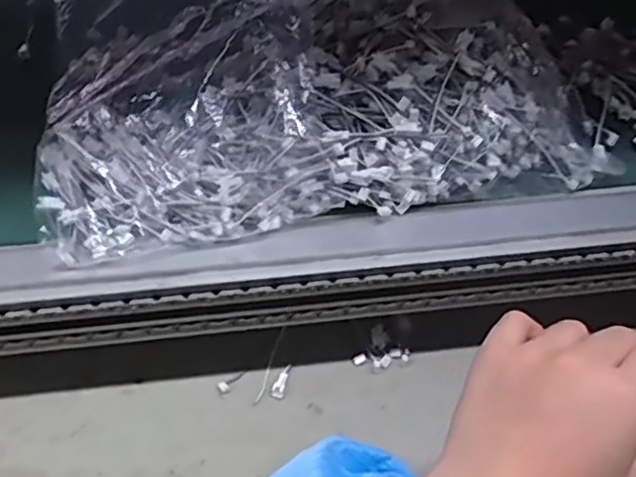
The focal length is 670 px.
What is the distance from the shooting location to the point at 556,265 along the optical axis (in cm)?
46.0

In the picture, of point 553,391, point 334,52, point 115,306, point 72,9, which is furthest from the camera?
point 72,9

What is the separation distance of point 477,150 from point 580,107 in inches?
4.11

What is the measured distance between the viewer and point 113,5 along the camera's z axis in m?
0.583

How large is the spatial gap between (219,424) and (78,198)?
0.613 feet

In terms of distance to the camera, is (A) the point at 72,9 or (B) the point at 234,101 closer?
(B) the point at 234,101

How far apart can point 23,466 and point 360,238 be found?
27.6cm

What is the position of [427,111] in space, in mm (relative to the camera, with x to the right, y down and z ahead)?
(75, -87, 462)

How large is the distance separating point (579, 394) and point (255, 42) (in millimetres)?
292

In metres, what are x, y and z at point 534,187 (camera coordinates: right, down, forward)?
(0.153, -0.036, 0.480)

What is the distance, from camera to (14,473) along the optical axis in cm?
44.8

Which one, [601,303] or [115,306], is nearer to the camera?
[115,306]

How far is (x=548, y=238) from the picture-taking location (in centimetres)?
45.8

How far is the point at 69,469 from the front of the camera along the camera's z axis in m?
0.451

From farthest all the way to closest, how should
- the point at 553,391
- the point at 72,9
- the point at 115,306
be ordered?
the point at 72,9 → the point at 115,306 → the point at 553,391

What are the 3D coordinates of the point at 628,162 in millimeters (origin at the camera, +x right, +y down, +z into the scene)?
(222, -54, 488)

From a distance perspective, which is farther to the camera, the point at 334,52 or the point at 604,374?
the point at 334,52

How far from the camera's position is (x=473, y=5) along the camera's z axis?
493 millimetres

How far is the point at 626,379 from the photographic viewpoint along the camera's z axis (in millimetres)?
284

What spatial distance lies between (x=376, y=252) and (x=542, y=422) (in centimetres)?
18.8

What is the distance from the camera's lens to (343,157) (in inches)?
17.94

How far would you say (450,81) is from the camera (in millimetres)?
463

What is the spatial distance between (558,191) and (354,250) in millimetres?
155
